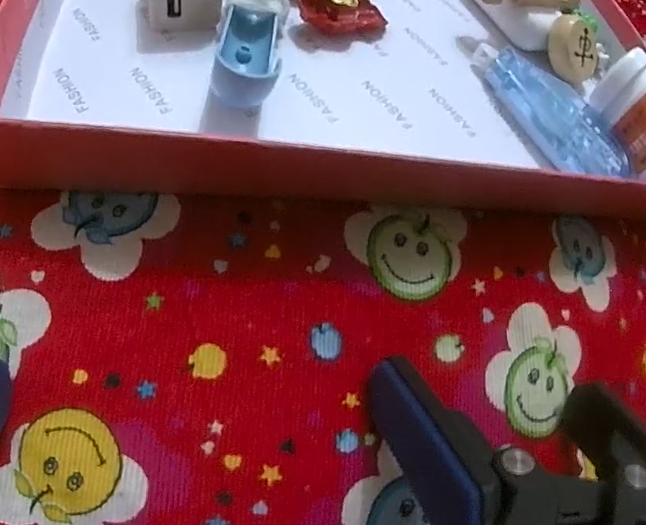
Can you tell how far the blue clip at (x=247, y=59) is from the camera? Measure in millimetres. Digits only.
139
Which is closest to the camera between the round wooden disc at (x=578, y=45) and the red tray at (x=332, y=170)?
red tray
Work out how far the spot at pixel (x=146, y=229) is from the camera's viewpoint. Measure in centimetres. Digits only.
12.2
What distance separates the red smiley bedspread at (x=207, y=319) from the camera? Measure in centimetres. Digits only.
11.7
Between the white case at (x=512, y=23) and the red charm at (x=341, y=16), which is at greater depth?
white case
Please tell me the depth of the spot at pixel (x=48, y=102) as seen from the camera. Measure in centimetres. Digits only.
12.7
